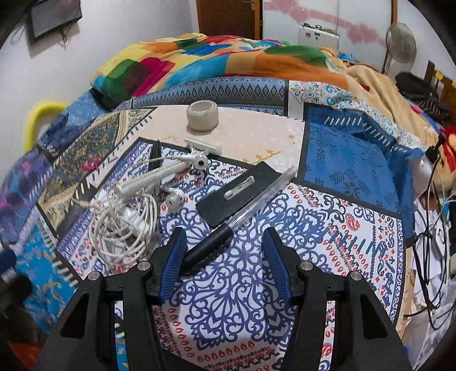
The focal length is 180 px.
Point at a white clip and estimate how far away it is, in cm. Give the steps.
Location: (237, 191)
Endpoints: (224, 198), (254, 178)
Apparent span = √((254 − 224)² + (198 − 178)²) = 36 px
True span ≈ 3.0 cm
Depth = focal length × true span ÷ apparent span = 180 × 3.0 ÷ 36 = 15.0 cm
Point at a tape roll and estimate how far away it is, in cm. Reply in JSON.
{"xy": [201, 116], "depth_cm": 17.6}
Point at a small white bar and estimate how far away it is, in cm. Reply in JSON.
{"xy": [203, 145], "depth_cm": 16.6}
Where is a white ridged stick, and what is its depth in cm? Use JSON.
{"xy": [151, 177], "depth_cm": 12.1}
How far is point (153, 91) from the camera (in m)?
0.358
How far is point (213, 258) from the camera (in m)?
0.112
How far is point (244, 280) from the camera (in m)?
0.102
